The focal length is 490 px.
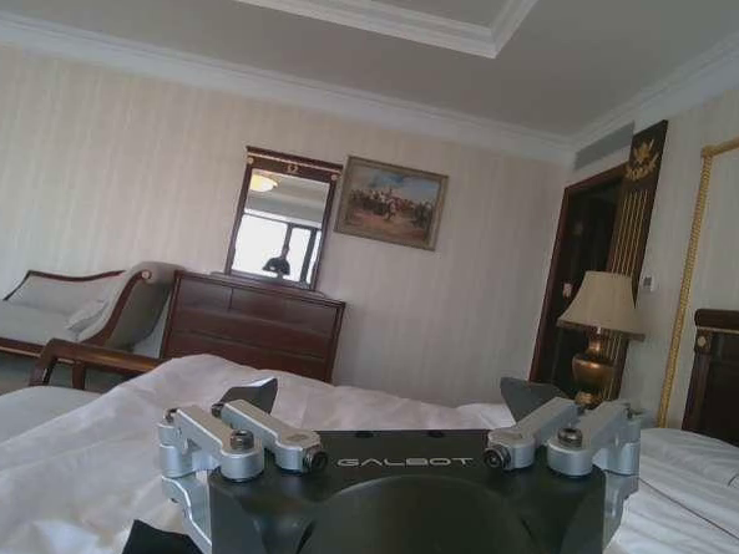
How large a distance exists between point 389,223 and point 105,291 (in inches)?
77.46

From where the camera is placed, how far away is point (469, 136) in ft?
12.274

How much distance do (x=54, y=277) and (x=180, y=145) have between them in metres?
1.275

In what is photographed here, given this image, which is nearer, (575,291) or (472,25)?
(472,25)

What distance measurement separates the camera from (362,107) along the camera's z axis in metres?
3.673

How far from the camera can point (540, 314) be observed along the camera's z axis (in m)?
3.773

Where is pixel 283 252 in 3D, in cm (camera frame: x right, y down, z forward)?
(-62.9, -18.3, 359.3)

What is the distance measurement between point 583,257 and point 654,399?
1.406 meters

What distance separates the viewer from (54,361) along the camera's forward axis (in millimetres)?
1694

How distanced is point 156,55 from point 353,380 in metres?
2.776

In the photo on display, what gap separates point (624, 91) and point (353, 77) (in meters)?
1.735

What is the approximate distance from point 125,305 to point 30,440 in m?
2.244

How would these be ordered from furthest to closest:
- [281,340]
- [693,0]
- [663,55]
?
1. [281,340]
2. [663,55]
3. [693,0]

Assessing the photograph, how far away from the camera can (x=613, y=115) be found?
3.181 m

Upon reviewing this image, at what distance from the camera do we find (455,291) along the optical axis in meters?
3.723

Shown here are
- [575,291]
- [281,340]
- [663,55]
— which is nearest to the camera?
[663,55]

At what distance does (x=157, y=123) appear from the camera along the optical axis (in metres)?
3.537

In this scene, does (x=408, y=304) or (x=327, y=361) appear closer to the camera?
(x=327, y=361)

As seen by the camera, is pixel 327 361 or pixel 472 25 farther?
pixel 327 361

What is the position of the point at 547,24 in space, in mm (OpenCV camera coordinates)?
(884, -1256, 2430)

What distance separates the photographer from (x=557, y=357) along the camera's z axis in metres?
3.546

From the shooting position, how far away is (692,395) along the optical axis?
203.6 cm

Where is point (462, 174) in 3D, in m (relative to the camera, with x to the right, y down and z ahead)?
(0.708, -0.776, 3.737)
